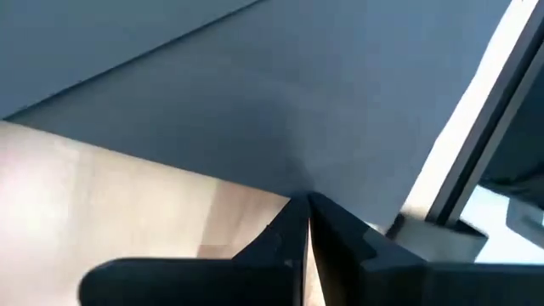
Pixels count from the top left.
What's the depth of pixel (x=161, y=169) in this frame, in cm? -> About 10.4cm.
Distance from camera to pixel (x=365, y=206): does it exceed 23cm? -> No
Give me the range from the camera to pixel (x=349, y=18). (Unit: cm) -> It's 10.1cm away.
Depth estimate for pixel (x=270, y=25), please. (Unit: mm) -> Looks like 97mm.
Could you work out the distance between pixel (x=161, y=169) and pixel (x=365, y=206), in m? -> It comes to 0.086m.
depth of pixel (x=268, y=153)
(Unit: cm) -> Close to 10.6cm.
